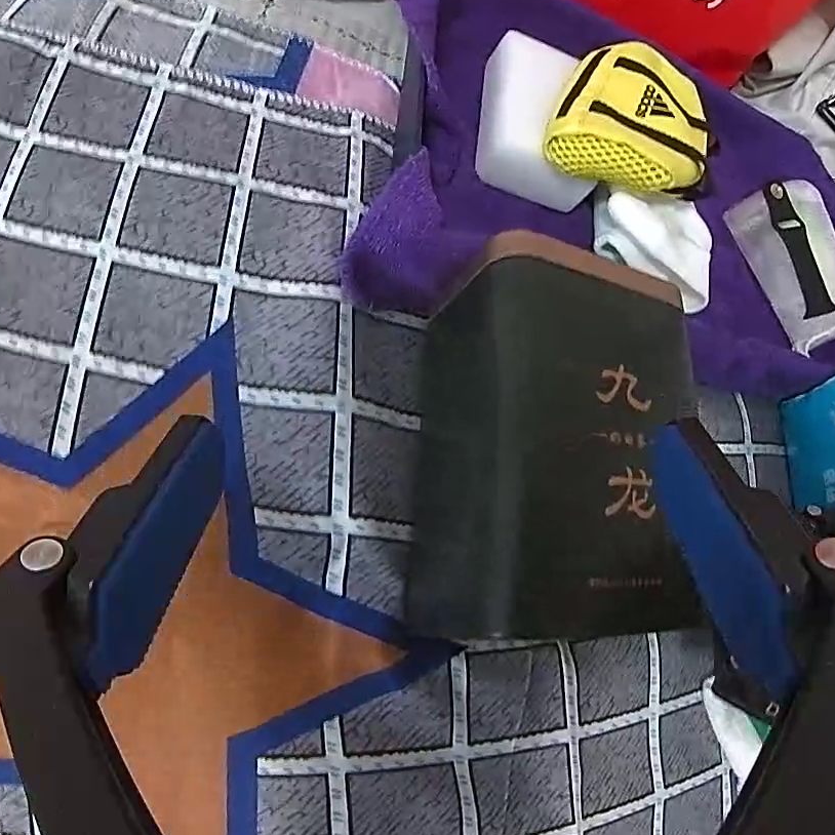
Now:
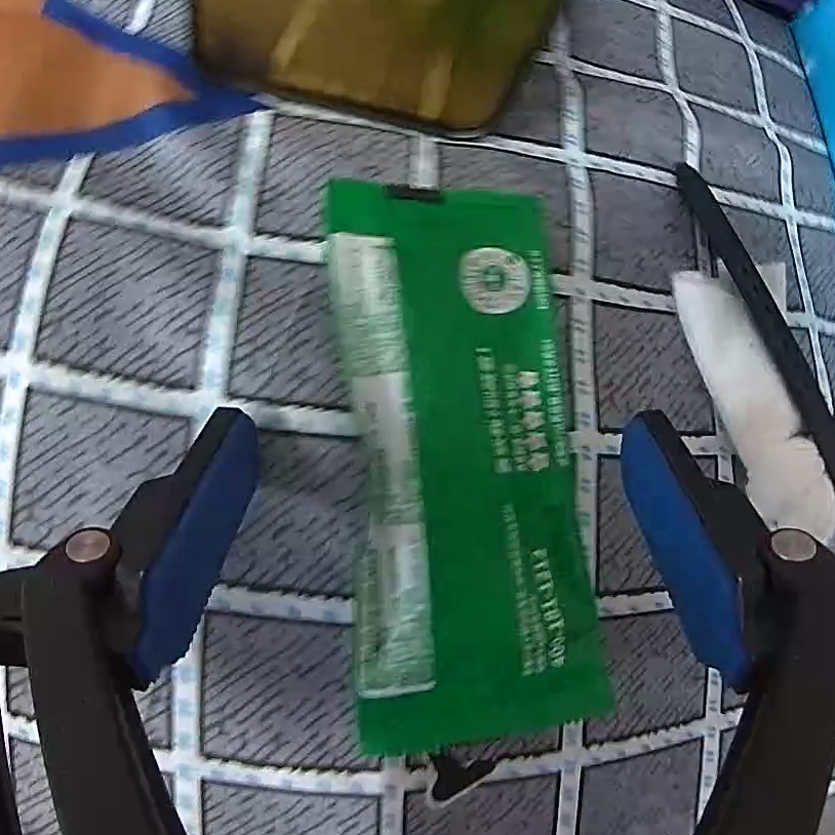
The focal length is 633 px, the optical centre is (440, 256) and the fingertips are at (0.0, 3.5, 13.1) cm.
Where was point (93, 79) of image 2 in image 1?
[315, 646]
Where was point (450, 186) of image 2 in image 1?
[583, 678]
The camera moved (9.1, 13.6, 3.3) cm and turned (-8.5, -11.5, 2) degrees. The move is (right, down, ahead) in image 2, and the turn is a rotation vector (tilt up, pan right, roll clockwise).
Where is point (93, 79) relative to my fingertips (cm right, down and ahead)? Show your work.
Same point in image 1: (315, 646)
Lens distortion: too large to triangulate
Estimated depth ≈ 14.1 cm
Right of the camera ≈ -8.9 cm
Down from the camera ≈ -4.6 cm
Offset = (right, down, depth) - fingertips = (-8.9, -4.6, 14.1) - (0.0, 3.5, 13.1) = (-8.9, -8.1, 1.0) cm
Between the fingers? no
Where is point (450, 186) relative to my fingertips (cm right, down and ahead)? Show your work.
Same point in image 1: (583, 678)
Lens distortion: too large to triangulate
Estimated depth ≈ 15.6 cm
Right of the camera = (x - centre x) × depth / focal length = (450 - 440) × 15.6 / 633 = 0.2 cm
Down from the camera = (y - centre y) × depth / focal length = (186 - 256) × 15.6 / 633 = -1.7 cm
Offset = (right, down, depth) - fingertips = (0.2, -1.7, 15.6) - (0.0, 3.5, 13.1) = (0.2, -5.2, 2.5) cm
Between the fingers? no
